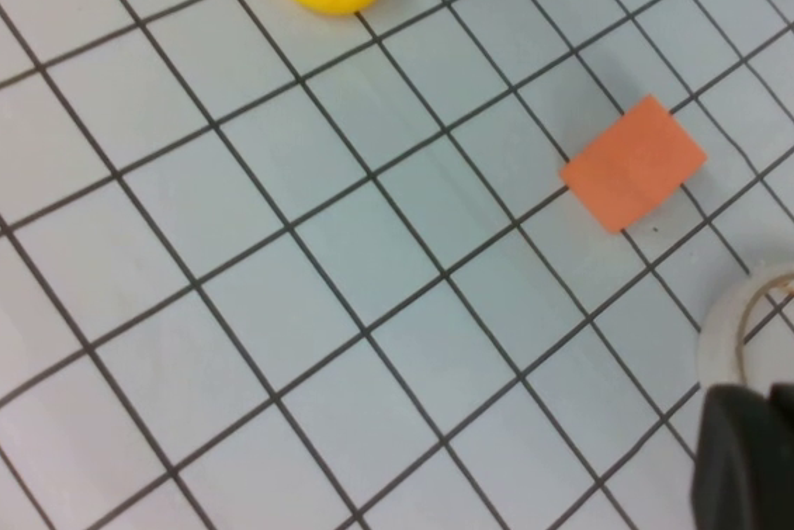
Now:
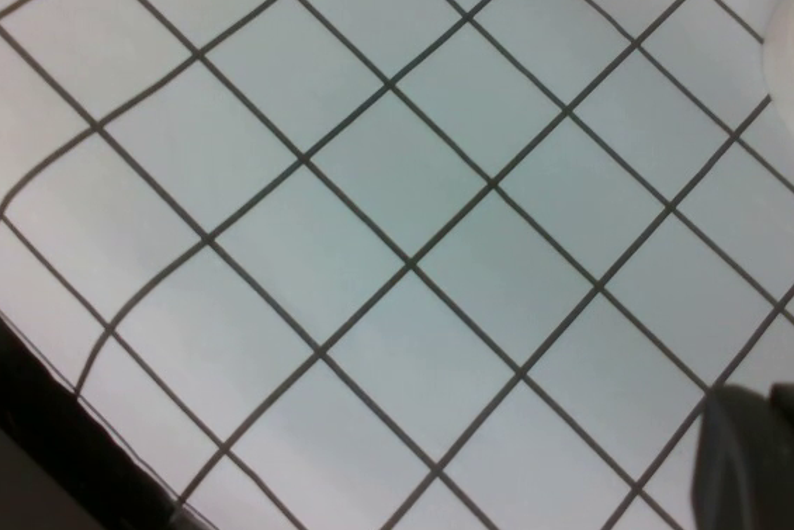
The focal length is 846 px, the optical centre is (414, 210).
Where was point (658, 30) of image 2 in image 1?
[610, 308]
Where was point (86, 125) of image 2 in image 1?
[79, 346]
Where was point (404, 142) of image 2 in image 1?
[369, 391]
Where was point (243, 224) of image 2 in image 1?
[209, 459]
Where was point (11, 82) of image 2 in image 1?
[17, 293]
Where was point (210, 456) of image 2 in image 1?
out of view
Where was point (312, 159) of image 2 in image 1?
[283, 399]
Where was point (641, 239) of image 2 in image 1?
[569, 513]
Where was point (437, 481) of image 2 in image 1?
out of view
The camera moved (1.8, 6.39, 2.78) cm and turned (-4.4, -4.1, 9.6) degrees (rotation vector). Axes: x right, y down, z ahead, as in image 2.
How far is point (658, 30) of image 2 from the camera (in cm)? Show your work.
In image 1: (610, 308)
Lens distortion: small
Corrected for the turn = (610, 308) rotated by (4.4, 4.1, -9.6) degrees = (682, 205)
Disparity in y = 205 - 30 = 175 px
Pixels from centre = 205 - 210 = -5 px
Depth = (focal length * move down - pixels from centre * move ahead) / disparity = (846 * 6.39 - (-5) * 2.78) / 175 = (5405.94 - (-13.9)) / 175 = 5419.84 / 175 = 31.0 cm
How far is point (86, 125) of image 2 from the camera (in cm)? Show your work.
In image 1: (79, 346)
Lens distortion: small
Corrected for the turn = (79, 346) rotated by (4.4, 4.1, -9.6) degrees = (171, 325)
Disparity in y = 325 - 125 = 200 px
Pixels from centre = 325 - 210 = 115 px
Depth = (focal length * move down - pixels from centre * move ahead) / disparity = (846 * 6.39 - 115 * 2.78) / 200 = (5405.94 - 319.7) / 200 = 5086.24 / 200 = 25.4 cm
